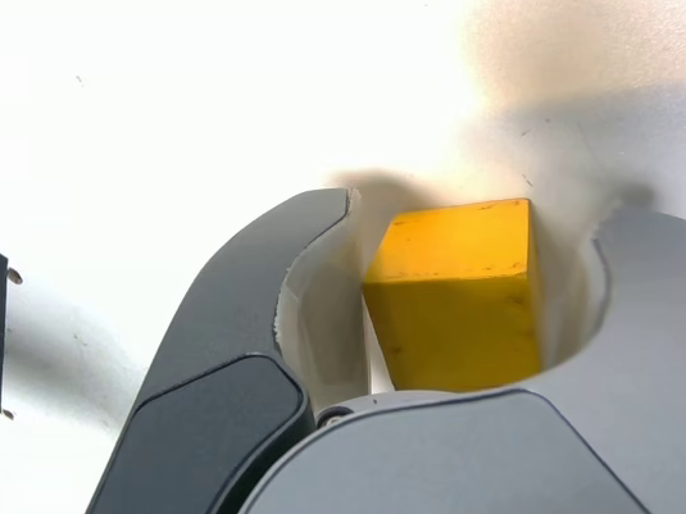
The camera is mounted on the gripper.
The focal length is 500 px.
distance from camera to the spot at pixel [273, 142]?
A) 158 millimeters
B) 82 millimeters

A

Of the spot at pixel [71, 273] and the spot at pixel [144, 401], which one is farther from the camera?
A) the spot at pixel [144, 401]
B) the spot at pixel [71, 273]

B

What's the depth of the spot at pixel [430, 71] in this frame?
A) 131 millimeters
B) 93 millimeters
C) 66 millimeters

A

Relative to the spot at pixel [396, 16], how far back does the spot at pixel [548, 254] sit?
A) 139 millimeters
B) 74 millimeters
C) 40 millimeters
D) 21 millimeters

D

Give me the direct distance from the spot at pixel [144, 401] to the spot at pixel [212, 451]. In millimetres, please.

15 millimeters.

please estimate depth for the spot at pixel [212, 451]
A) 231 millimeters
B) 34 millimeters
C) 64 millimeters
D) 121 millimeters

C

